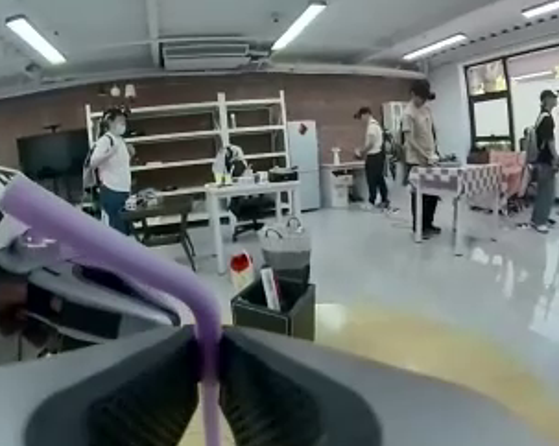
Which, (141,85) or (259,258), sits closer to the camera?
(259,258)

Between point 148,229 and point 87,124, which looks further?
point 87,124

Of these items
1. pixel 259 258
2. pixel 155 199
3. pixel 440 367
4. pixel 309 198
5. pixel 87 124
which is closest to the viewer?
pixel 440 367

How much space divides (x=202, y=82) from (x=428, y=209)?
3756 mm

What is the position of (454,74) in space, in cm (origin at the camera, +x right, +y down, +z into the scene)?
(347.3, -266.7, 469.9)

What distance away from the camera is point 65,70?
3.23 meters

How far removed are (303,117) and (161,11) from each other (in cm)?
286.0

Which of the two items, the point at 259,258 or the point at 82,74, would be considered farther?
the point at 82,74

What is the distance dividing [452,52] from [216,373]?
250.83 inches

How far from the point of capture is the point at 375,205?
468.4 centimetres

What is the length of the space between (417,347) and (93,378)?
491 mm

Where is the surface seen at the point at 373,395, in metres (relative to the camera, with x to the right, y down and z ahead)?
(0.027, 0.046, 0.071)

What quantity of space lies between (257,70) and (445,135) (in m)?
3.90

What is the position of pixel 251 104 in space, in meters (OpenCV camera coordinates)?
(-0.394, -1.915, 4.252)

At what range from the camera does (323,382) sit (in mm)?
76

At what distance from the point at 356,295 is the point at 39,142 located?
474.3 cm

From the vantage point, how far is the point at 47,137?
10.581 feet

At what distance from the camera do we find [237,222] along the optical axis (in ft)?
12.40

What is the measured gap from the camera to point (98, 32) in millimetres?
2659

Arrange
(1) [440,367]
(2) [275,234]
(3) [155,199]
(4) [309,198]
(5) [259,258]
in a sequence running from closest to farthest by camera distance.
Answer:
1. (1) [440,367]
2. (2) [275,234]
3. (3) [155,199]
4. (5) [259,258]
5. (4) [309,198]

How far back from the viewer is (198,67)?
388.2 centimetres

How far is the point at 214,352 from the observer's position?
0.10 meters

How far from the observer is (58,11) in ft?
6.33
